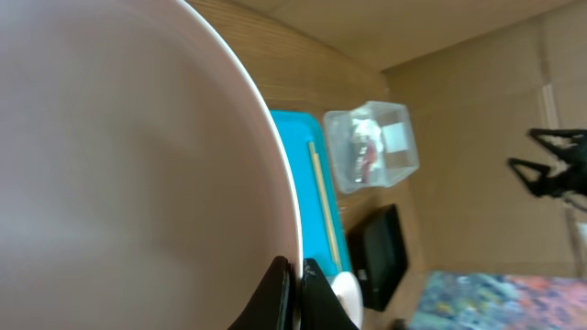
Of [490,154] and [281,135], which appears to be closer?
[281,135]

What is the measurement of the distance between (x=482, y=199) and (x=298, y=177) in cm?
82.2

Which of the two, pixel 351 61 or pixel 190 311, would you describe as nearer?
pixel 190 311

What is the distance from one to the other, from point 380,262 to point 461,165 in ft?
1.76

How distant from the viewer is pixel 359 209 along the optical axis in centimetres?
73.8

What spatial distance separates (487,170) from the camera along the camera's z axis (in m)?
1.02

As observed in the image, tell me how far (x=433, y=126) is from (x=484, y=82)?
0.704 ft

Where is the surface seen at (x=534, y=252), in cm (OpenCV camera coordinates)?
(78.9, 28.5, 97.0)

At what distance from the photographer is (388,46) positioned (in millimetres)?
849

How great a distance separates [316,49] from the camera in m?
0.70

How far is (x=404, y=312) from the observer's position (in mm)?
866

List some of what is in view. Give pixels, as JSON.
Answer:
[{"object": "plate", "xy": [129, 165]}]

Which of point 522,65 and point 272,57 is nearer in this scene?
point 272,57

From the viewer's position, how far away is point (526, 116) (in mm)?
958

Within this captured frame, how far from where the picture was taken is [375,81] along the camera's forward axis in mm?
1035

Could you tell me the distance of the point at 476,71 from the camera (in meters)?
1.02

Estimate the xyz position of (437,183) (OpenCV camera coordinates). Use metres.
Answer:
(0.532, 0.066, 1.102)

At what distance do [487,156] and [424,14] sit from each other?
58.5cm
